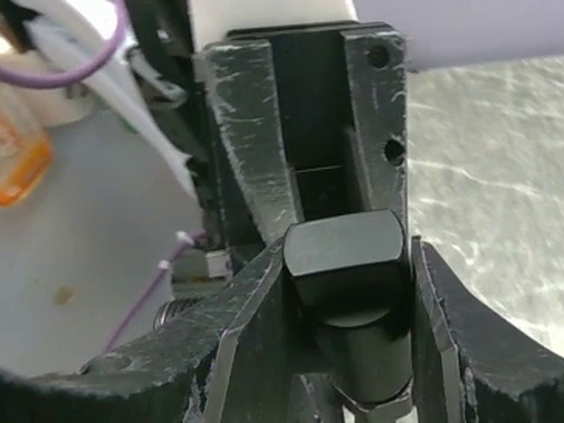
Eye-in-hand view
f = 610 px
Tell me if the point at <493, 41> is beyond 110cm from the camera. Nope
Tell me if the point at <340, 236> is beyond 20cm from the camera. Nope
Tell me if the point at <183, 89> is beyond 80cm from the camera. Nope
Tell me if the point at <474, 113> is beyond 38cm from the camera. Yep
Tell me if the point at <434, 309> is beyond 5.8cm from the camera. Yep
